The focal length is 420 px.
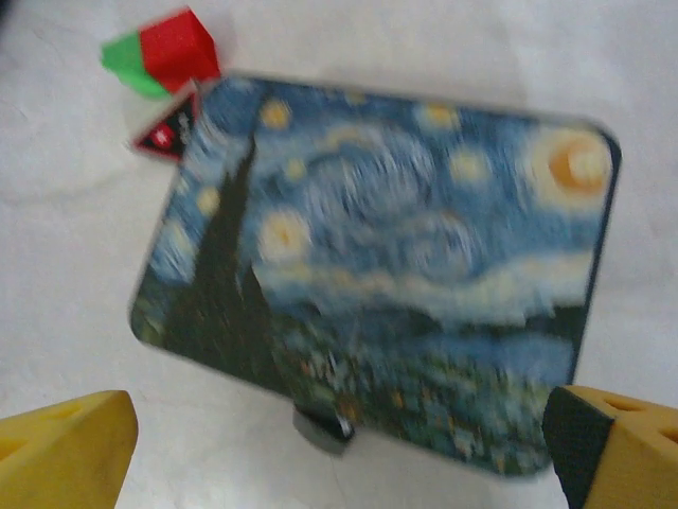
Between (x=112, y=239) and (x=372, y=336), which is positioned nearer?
(x=372, y=336)

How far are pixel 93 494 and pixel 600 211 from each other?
0.165 metres

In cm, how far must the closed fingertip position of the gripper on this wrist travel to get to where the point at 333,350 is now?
6.3

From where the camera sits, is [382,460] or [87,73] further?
[87,73]

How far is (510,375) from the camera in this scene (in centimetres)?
14.0

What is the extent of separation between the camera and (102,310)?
0.273 metres

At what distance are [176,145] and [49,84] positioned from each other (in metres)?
0.145

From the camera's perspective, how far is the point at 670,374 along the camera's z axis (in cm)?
19.2

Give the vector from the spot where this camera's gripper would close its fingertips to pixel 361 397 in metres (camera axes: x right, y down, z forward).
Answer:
(0.009, 0.016, 0.057)

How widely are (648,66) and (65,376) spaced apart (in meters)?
0.392

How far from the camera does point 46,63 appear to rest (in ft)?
1.087

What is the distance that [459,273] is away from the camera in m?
0.151

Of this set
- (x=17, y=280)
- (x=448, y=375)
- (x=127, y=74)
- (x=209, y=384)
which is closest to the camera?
(x=448, y=375)

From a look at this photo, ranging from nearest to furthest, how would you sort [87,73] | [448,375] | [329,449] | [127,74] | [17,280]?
[448,375] → [329,449] → [127,74] → [17,280] → [87,73]

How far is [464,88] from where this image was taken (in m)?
0.243

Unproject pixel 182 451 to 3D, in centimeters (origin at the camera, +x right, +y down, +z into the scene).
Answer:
(-8.8, 11.4, 24.1)

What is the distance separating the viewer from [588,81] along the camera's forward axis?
0.743 ft

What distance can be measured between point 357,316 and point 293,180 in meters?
0.062

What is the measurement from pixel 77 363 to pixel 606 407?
29.5 cm

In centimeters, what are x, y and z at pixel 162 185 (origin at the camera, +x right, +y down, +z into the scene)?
(-11.6, -4.8, 28.0)

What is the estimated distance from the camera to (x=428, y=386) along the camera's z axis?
0.477 ft

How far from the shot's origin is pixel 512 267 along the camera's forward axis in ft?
0.481

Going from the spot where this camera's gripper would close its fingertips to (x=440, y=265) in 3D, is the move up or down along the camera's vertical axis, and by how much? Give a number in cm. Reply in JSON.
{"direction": "up", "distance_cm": 3.2}

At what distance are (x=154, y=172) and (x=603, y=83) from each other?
0.279 metres

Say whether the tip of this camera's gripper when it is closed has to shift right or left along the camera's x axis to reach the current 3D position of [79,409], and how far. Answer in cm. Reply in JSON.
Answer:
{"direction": "left", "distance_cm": 5.1}

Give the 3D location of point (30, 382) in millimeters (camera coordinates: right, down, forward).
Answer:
(-204, 85, 276)
